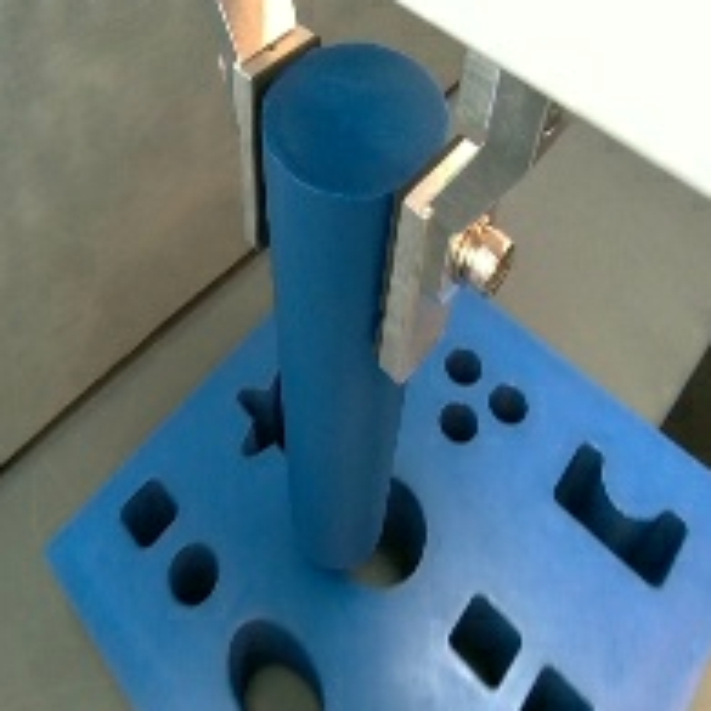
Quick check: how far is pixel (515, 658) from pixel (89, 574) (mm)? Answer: About 186 mm.
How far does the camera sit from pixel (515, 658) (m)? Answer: About 0.238 m.
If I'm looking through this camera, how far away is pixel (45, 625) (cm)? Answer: About 27.9 cm.
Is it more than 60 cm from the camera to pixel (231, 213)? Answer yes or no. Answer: No.
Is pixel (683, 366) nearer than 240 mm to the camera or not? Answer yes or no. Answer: No.
